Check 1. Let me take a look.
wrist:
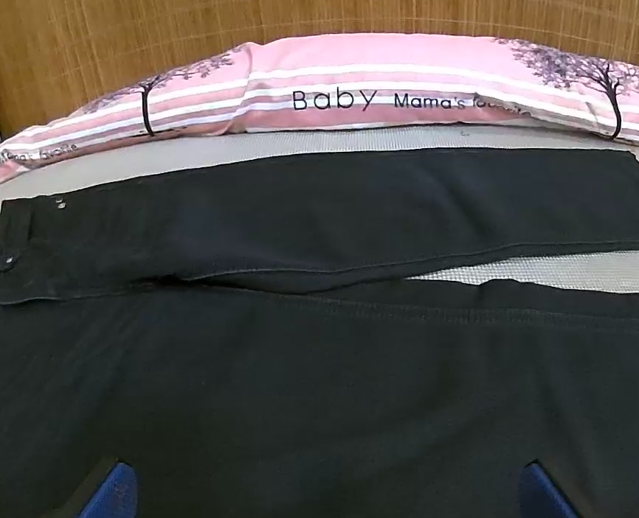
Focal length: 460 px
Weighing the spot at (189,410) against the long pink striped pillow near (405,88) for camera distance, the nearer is the spot at (189,410).
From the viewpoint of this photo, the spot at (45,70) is 67 cm away.
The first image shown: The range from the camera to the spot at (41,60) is 66 cm.
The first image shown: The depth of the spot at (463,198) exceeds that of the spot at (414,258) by 6 cm.
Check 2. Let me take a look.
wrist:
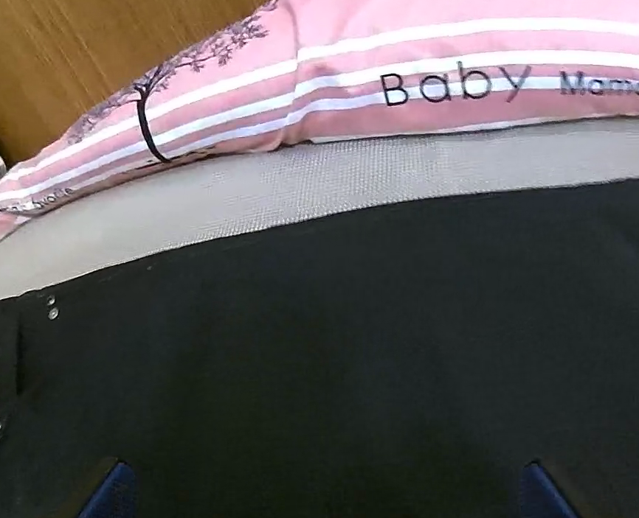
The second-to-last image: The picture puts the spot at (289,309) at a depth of 30 cm.
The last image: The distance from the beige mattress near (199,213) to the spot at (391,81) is 17 cm.
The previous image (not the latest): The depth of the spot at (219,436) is 23 cm.
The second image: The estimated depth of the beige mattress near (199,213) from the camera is 33 cm.
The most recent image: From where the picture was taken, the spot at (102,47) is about 48 cm away.
